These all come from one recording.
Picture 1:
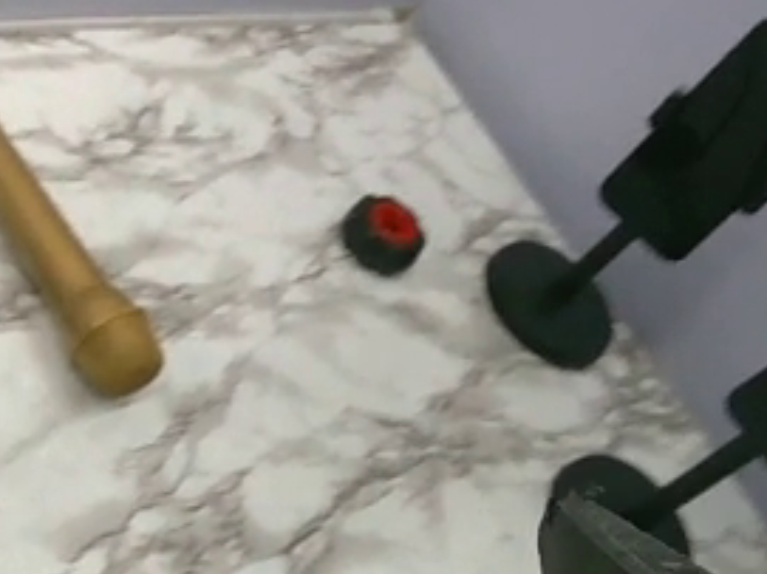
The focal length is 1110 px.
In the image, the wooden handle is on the left.
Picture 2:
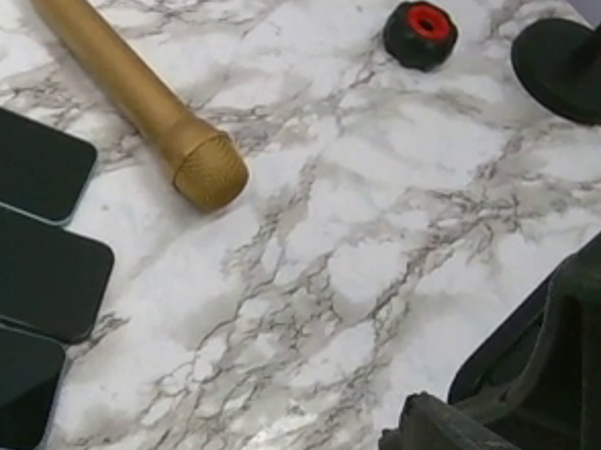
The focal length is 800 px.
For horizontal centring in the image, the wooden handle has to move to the right.
